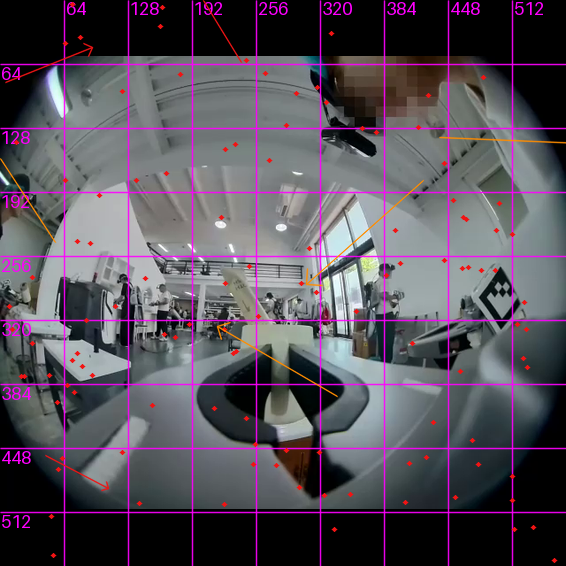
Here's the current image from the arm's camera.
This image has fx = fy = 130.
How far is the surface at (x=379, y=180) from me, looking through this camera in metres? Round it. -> 1.3 m
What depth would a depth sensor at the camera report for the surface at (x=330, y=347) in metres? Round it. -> 3.2 m
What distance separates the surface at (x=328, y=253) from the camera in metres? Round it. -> 5.6 m
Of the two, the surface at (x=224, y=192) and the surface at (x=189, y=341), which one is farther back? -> the surface at (x=224, y=192)
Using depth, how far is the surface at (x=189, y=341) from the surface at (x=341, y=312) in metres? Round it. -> 5.2 m
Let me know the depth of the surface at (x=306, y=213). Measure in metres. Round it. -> 6.4 m
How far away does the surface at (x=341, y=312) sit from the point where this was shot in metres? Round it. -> 4.5 m
